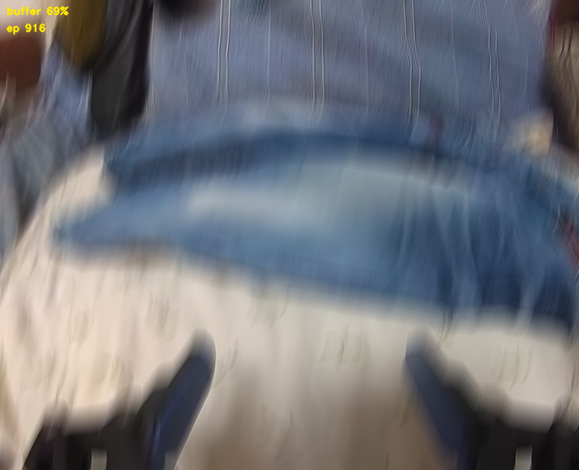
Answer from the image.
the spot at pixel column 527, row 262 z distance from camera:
14.2 centimetres
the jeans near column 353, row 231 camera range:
20.3 centimetres
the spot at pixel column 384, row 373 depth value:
14.2 centimetres
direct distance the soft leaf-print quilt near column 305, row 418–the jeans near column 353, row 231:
12.6 centimetres
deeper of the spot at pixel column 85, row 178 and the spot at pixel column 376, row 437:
the spot at pixel column 85, row 178
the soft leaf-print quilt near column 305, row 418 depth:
12.7 centimetres
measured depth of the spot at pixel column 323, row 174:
24.4 centimetres
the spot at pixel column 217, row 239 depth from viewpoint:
22.3 centimetres
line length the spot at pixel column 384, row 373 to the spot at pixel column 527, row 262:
11.4 centimetres
